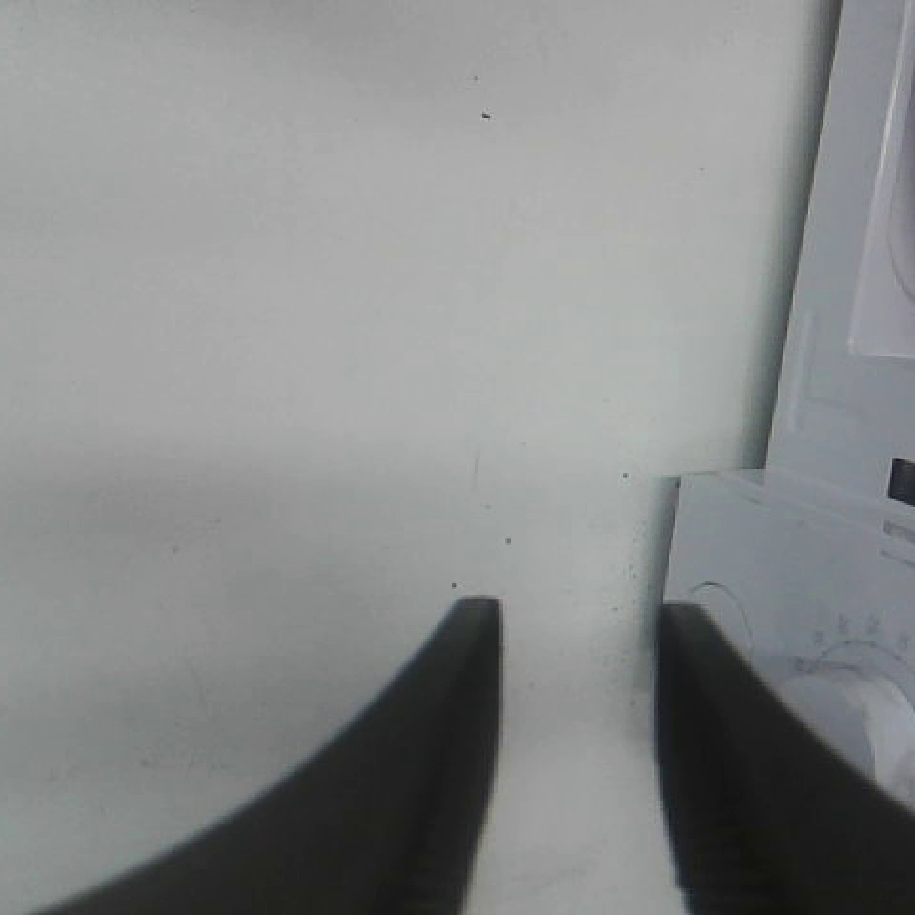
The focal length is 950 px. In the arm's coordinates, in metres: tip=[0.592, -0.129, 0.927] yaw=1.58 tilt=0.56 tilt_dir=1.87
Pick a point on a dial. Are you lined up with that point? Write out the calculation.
Dial: pixel (864, 715)
Where the gripper would land: (269, 432)
Offset right in the picture ~ 0.100 m
Offset up in the picture ~ -0.053 m
Picture right, in the arm's axes = (cos(yaw), sin(yaw)) = (cos(1.58), sin(1.58)) = (-0.009, 1.000)
Picture up, in the arm's axes = (-sin(yaw), cos(yaw)) = (-1.000, -0.009)
Move = offset right * picture right + offset up * picture up = 0.100 * (-0.009, 1.000) + (-0.053) * (-1.000, -0.009) = (0.052, 0.100) m
Target = tip + move = (0.592, -0.129) + (0.052, 0.100) = (0.644, -0.029) m
Distance to move = sqrt(0.052**2 + 0.100**2) = 0.113 m
Lined up (within 0.02 m)? 0.113 >= 0.02, so no
